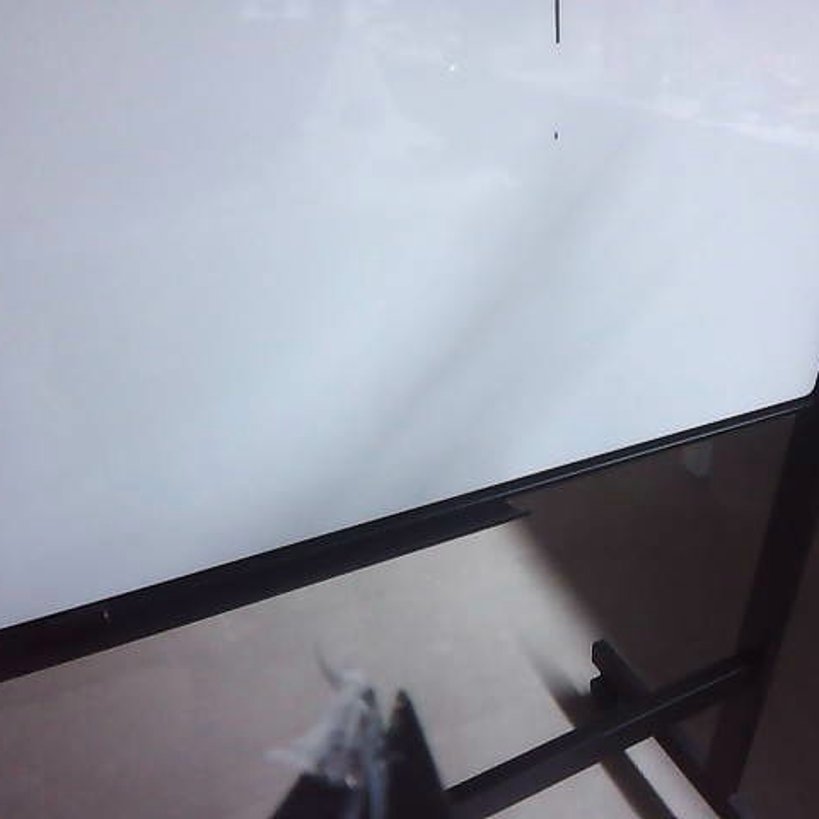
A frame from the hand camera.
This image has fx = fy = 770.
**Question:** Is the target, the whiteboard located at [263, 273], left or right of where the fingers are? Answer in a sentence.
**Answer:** With the gripper as reference, the whiteboard located at [263, 273] sits to the left.

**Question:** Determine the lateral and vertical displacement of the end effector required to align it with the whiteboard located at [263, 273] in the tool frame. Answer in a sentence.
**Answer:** In the tool frame, pointing the fingers straight at the whiteboard located at [263, 273] calls for a shift of 9.5 centimetres left and 5.6 centimetres down.

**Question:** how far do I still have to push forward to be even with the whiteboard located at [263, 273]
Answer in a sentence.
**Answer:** The whiteboard located at [263, 273] lies ahead of the gripper tips, along the gripper axis, by 33.0 centimetres.

